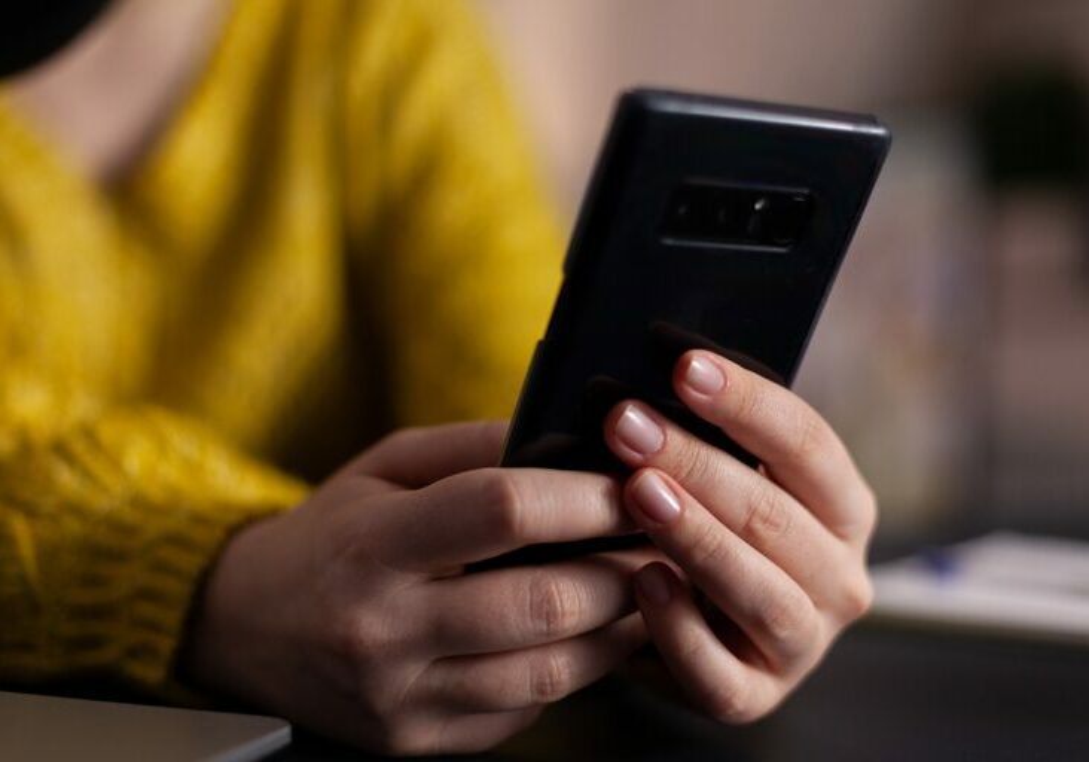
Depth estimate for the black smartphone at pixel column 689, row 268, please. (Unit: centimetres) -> 50.2 cm
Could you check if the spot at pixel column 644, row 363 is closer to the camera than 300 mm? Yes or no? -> no
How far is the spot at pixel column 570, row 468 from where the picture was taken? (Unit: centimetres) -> 51.7 cm
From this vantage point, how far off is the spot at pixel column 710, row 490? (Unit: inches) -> 20.4 in
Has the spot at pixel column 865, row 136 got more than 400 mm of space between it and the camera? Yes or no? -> yes
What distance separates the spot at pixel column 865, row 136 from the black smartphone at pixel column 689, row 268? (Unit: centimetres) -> 5.7 cm
